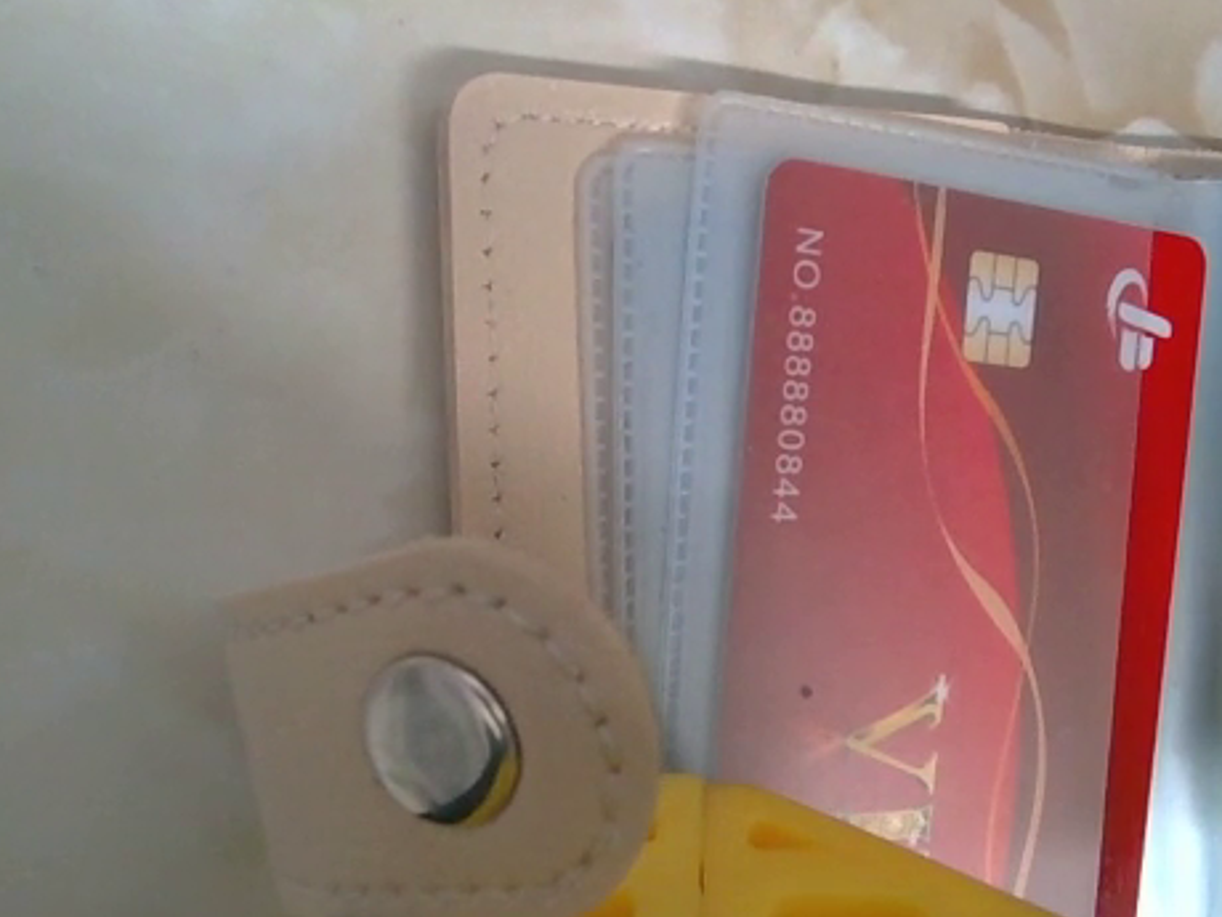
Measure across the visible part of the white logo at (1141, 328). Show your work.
Physical size ≈ 1.0 cm
Edge pixels: (1125, 269), (1150, 362)
Apparent size = √((1150 - 1125)² + (362 - 269)²) = 96 px
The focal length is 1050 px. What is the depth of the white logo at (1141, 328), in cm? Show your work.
Distance = focal length × physical size / apparent size = 1050 × 1.0 / 96 = 10.9 cm
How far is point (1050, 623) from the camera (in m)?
0.109
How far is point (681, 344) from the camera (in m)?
0.093
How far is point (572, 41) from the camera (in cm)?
9.3
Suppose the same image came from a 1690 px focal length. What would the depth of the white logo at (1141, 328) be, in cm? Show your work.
Distance = focal length × physical size / apparent size = 1690 × 1.0 / 96 = 17.6 cm
